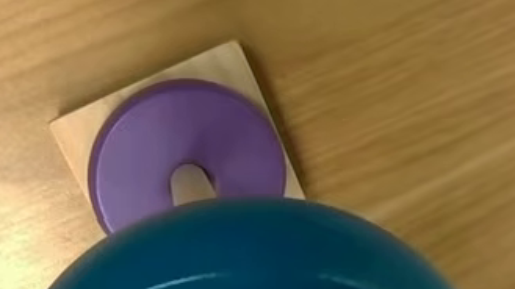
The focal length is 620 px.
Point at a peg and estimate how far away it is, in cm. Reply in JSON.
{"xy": [193, 183], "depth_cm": 21.1}
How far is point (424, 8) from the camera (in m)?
0.277
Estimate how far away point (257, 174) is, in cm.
23.9
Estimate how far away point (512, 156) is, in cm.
30.0
